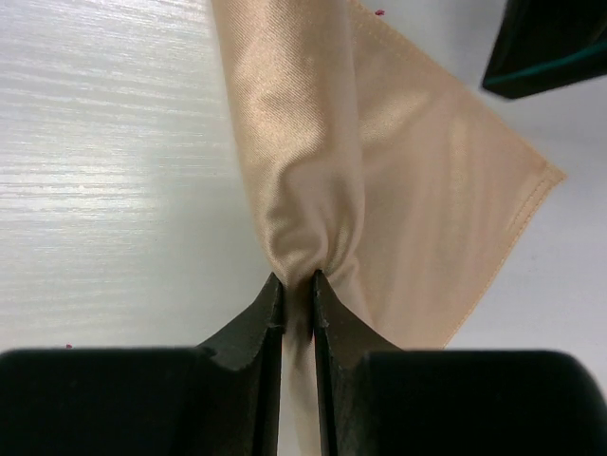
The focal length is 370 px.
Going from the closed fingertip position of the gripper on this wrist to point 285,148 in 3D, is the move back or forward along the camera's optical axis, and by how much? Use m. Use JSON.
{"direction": "back", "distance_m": 0.030}

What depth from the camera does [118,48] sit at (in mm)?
122

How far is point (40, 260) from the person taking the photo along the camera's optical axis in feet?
0.44

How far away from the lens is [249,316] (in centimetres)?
10.0

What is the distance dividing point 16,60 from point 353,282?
0.14 meters

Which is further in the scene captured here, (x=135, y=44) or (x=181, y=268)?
(x=181, y=268)

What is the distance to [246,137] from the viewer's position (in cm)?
12.6

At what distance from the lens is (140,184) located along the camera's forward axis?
0.14 metres

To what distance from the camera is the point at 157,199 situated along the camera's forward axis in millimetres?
139

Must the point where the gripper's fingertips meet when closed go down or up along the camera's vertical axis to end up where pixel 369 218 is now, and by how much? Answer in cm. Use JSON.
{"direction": "up", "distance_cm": 2.6}

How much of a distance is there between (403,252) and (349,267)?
0.04 meters

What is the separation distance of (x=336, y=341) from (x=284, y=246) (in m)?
0.05

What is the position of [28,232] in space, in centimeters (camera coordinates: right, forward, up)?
(-9.8, 13.1, -0.1)

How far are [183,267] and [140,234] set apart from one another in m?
0.02

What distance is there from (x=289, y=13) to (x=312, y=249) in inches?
2.92

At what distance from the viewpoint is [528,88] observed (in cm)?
11.9

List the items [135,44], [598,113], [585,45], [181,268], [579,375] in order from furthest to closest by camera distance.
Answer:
1. [598,113]
2. [181,268]
3. [135,44]
4. [585,45]
5. [579,375]

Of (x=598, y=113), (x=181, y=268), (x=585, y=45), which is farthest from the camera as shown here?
(x=598, y=113)

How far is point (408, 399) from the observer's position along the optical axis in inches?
1.23

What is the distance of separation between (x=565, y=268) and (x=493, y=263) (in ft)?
0.16

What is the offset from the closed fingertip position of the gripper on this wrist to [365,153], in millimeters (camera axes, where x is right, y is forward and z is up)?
(28, 5, 52)

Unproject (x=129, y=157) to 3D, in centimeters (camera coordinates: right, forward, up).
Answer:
(-6.2, 13.2, 2.6)

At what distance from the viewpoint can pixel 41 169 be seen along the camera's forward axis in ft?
0.41

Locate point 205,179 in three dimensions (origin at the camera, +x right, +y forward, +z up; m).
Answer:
(-0.037, 0.141, 0.019)

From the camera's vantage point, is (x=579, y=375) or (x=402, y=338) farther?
(x=402, y=338)

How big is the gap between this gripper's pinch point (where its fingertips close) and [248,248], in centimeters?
2.4

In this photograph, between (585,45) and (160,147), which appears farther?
(160,147)
